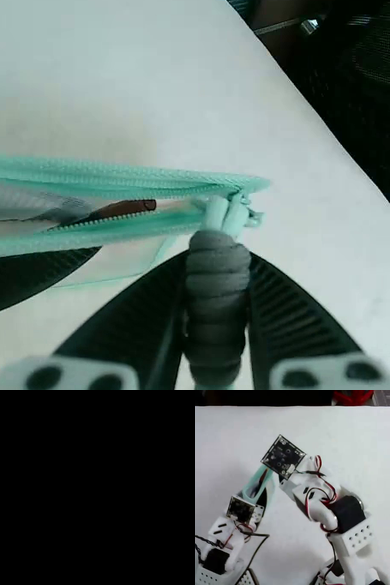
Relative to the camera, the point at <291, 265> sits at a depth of 15.6 inches.
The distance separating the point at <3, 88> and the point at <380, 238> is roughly 17.0 inches.
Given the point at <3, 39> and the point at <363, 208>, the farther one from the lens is the point at <363, 208>.
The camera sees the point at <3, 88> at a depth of 14.8 inches.
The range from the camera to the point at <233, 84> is 18.8 inches.
